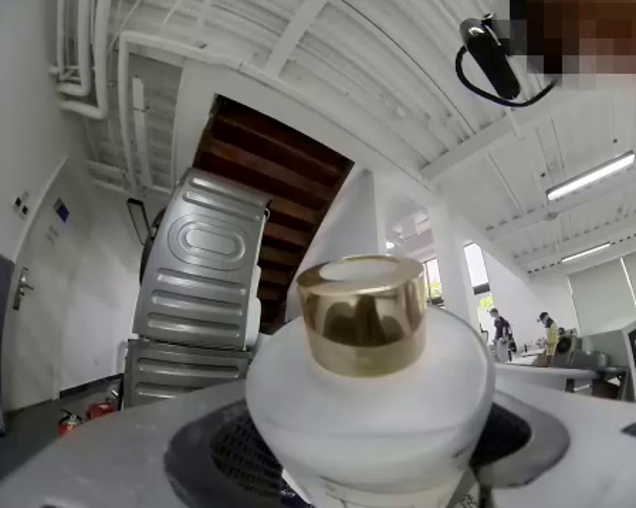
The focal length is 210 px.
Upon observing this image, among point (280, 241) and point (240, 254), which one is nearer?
point (240, 254)

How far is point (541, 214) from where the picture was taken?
6.832 feet

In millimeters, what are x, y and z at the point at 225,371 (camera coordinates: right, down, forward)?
(-417, 488, 851)

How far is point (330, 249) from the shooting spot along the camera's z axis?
7.088 ft

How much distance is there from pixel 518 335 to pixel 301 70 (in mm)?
7531

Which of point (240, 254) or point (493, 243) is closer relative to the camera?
point (240, 254)

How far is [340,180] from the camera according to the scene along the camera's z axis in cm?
203.2

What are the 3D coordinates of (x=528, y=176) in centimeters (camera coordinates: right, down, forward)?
(243.5, -100.1, 170.3)

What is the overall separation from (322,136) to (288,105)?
0.357 m

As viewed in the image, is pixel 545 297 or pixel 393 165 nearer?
pixel 393 165

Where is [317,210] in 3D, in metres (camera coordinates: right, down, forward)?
(-0.014, -0.456, 2.271)

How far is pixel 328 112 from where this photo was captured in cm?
142.5

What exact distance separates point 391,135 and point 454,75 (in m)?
0.747

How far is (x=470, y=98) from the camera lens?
4.073ft

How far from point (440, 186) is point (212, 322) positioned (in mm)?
2450

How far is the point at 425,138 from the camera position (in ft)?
5.583

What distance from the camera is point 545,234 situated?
8.743ft

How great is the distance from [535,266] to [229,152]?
7099 millimetres

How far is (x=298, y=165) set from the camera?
6.362 ft

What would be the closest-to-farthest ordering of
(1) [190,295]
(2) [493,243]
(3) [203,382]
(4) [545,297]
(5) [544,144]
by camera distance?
(3) [203,382] < (1) [190,295] < (5) [544,144] < (2) [493,243] < (4) [545,297]

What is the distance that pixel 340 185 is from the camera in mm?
2039

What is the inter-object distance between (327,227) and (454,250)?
4.439 ft

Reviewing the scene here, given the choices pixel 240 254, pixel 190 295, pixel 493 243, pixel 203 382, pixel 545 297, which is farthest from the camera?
pixel 545 297
